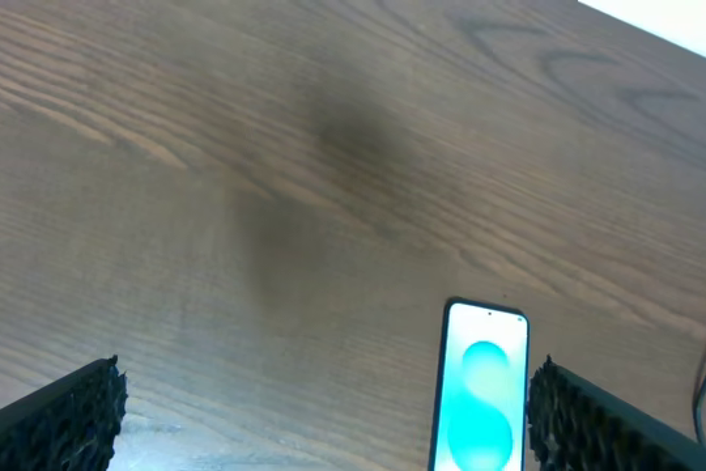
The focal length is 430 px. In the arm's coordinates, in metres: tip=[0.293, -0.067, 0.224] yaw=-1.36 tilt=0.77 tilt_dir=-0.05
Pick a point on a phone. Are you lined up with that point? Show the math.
Phone: pixel (485, 339)
Spot straight below the gripper: (252, 366)
Offset right in the picture ~ 0.185 m
Offset up in the picture ~ 0.021 m
Picture right, in the arm's axes = (cos(yaw), sin(yaw)) = (cos(-1.36), sin(-1.36)) = (0.209, -0.978)
Picture up, in the arm's axes = (-sin(yaw), cos(yaw)) = (0.978, 0.209)
Move = offset right * picture right + offset up * picture up = 0.185 * (0.209, -0.978) + 0.021 * (0.978, 0.209) = (0.059, -0.177) m
Target = tip + move = (0.293, -0.067) + (0.059, -0.177) = (0.352, -0.244) m
Distance to move = sqrt(0.059**2 + (-0.177)**2) = 0.187 m
Lined up (within 0.02 m)? 0.187 >= 0.02, so no
